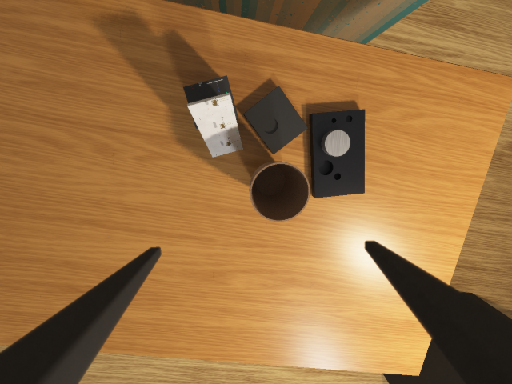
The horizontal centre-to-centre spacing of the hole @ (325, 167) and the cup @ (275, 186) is 107 mm.
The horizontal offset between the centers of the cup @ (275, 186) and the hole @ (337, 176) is 128 mm.
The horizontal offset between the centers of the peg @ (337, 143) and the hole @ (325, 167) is 47 mm.
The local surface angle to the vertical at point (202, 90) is 90 degrees.
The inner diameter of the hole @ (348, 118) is 12 mm.
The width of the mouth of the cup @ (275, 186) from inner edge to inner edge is 87 mm.
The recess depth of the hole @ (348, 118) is 8 mm.
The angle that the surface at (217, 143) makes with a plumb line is 32 degrees.
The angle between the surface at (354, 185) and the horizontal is 0 degrees.
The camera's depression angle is 77 degrees.
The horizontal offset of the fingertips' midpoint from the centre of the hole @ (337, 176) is 185 mm.
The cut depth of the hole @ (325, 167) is 16 mm.
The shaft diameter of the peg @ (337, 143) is 46 mm.
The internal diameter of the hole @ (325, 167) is 28 mm.
